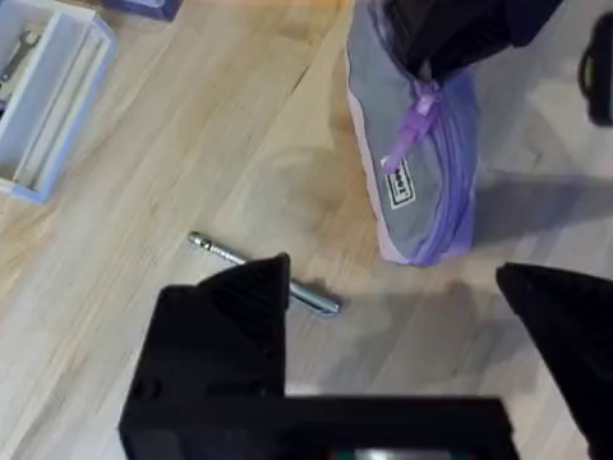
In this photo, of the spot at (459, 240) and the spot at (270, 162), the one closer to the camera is the spot at (459, 240).
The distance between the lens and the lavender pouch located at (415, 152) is thirty-one centimetres.
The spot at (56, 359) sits thirty-nine centimetres from the camera.
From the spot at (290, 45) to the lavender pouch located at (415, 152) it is nineteen centimetres.
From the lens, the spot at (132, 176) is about forty-three centimetres away.
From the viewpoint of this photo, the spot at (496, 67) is forty centimetres away.
